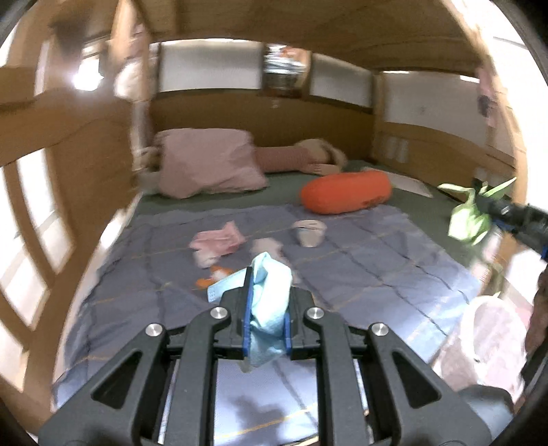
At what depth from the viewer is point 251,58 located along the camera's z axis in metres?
1.20

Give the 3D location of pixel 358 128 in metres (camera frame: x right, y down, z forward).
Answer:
(0.845, -0.852, 1.656)

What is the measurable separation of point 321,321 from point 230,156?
951 millimetres

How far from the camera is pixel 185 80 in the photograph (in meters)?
1.12

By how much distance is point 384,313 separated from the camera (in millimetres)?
353

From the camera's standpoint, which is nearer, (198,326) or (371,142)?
(198,326)

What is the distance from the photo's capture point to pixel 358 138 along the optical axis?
5.578ft

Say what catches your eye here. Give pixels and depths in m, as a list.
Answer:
- bed (376, 270): 0.470 m
- blue tissue (269, 308): 0.089 m

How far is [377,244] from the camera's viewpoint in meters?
0.57

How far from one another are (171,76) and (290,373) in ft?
5.28

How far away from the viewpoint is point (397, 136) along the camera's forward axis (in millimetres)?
1485

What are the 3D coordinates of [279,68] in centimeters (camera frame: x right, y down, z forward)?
(11.2, -124.3, 138.9)

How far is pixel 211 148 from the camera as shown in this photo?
93.4 centimetres

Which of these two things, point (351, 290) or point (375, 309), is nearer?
point (375, 309)

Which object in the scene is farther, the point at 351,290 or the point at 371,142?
the point at 371,142

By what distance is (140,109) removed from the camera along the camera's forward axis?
0.84 m

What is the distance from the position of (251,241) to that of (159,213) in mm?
374

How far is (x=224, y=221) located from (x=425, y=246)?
0.68 m
